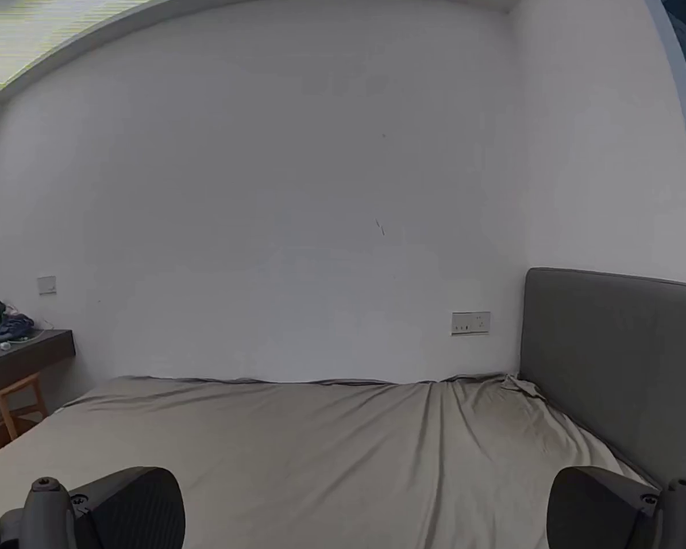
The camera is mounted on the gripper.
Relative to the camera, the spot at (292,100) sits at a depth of 128.0 centimetres.
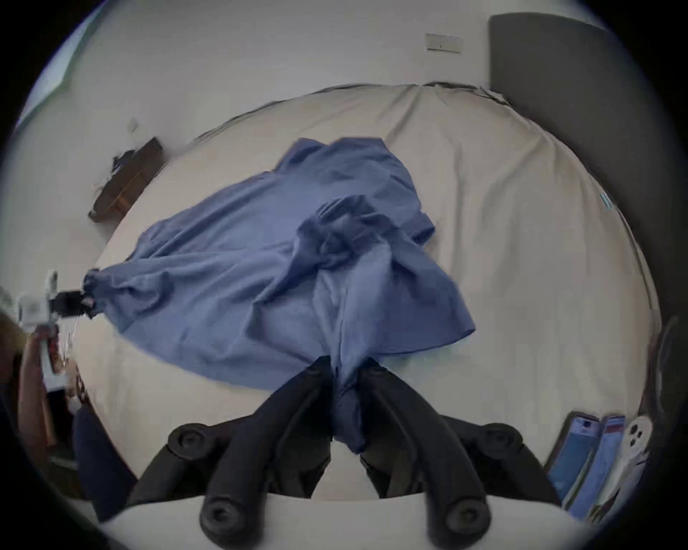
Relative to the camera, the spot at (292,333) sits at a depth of 15.8 centimetres.
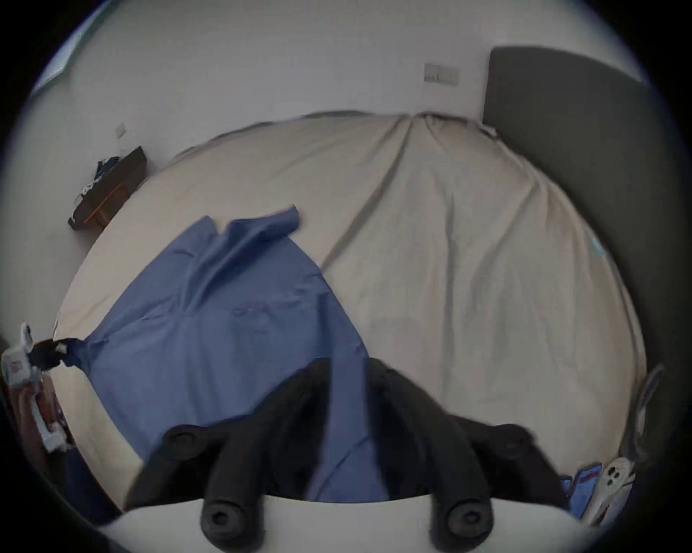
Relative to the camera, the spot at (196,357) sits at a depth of 17.9 centimetres.
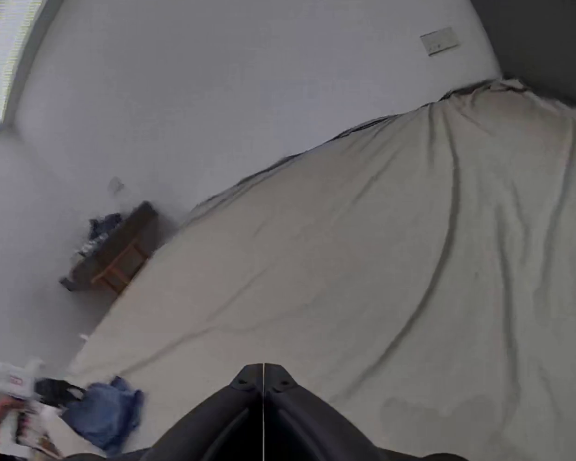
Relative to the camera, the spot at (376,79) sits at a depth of 105.9 centimetres.
